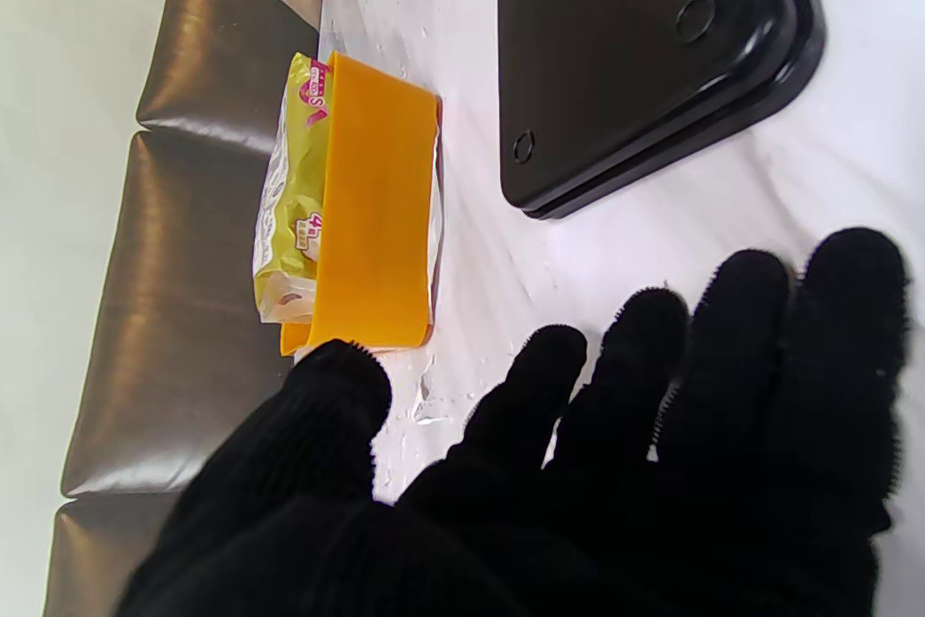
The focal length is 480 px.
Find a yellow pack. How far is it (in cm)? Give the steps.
Location: (287, 198)
Endpoints: (279, 323), (307, 57)
Apparent span = √((307 - 279)² + (323 - 57)²) = 267 px
Physical span ≈ 15.0 cm
Depth = focal length · physical span / apparent span = 480 · 15.0 / 267 = 27.0 cm
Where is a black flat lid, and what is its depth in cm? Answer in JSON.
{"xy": [647, 76], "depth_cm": 13.1}
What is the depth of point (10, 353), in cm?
43.6
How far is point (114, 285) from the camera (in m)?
0.487
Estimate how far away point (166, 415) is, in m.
0.496
